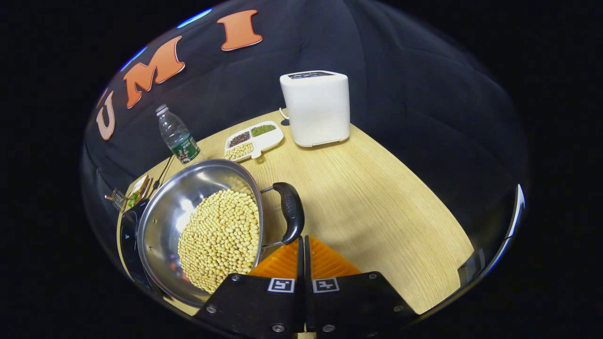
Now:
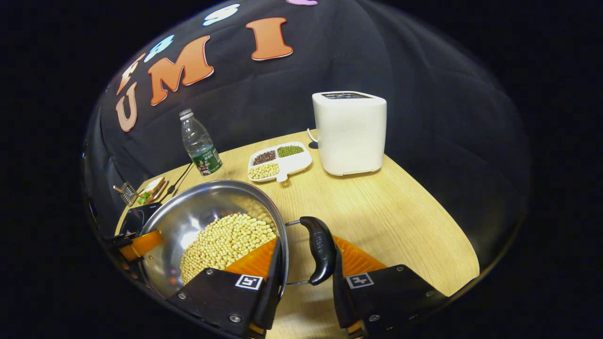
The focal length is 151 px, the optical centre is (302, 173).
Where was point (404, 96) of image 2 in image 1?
[375, 73]
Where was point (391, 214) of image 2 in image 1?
[360, 178]
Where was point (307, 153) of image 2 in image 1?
[279, 130]
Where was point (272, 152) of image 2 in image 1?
[246, 133]
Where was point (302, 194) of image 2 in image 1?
[276, 168]
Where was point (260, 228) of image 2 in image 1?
[243, 200]
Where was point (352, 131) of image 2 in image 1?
[315, 106]
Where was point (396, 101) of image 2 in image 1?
[367, 77]
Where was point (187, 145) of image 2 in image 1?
[165, 138]
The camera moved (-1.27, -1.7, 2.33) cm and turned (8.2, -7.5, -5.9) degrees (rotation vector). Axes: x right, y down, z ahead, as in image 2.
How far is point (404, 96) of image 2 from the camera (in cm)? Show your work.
Match in image 1: (375, 73)
Lens distortion: too large to triangulate
Depth ≈ 46.2 cm
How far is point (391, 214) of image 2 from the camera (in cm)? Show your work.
Match in image 1: (360, 178)
Lens distortion: too large to triangulate
Depth ≈ 18.9 cm
